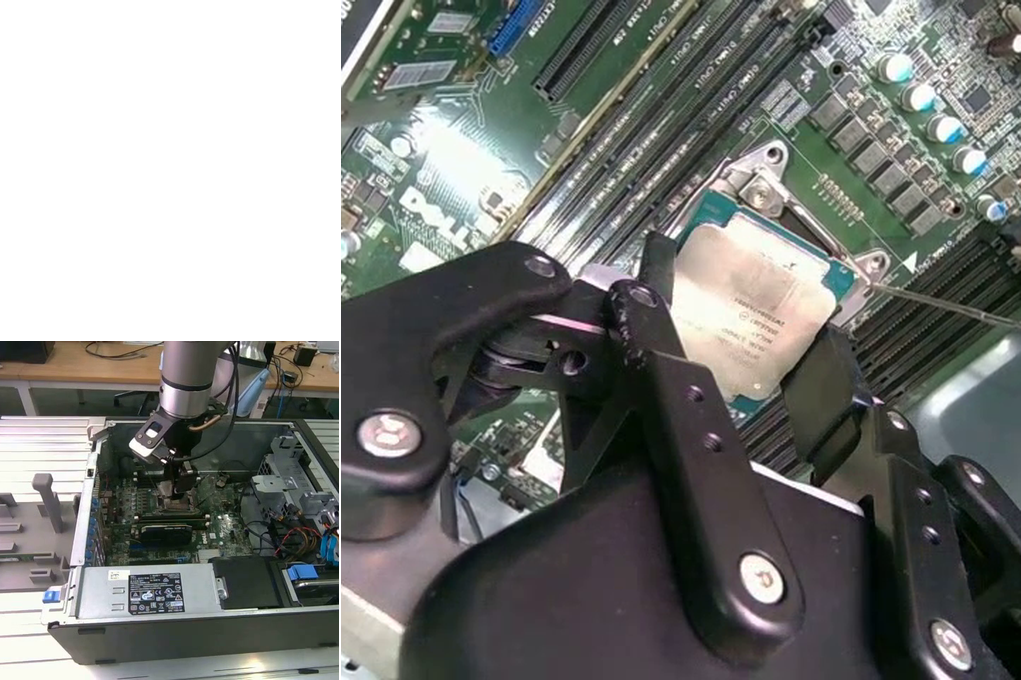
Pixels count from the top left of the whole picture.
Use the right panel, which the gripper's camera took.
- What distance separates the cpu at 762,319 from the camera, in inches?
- 5.7 in
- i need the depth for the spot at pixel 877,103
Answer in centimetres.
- 18.2 cm
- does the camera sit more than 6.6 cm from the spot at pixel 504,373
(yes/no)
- yes
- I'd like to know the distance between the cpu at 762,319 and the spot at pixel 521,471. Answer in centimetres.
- 16.1 cm
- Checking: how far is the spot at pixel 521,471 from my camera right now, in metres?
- 0.257 m
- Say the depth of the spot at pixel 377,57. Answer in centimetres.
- 11.5 cm
